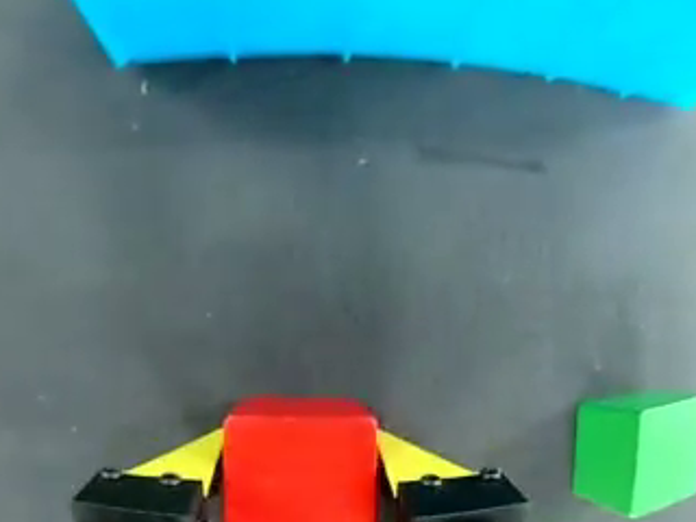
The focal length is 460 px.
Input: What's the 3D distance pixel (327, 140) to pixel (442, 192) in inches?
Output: Best guess: 1.4 inches.
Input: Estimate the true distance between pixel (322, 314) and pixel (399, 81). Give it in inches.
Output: My estimate is 2.9 inches.
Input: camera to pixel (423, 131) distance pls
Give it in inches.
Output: It's about 5.1 inches away.
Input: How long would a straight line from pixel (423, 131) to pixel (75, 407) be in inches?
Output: 5.0 inches or so.
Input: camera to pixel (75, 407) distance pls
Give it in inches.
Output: Estimated at 4.1 inches.
